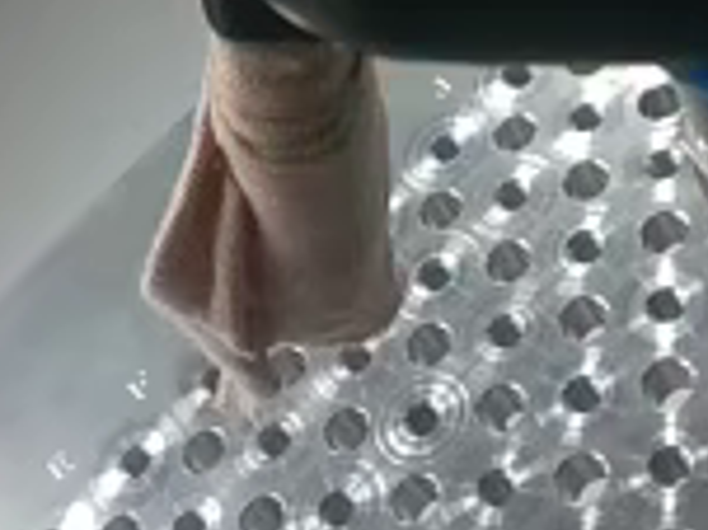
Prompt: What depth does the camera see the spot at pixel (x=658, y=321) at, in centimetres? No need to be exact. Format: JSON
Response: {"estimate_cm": 22}

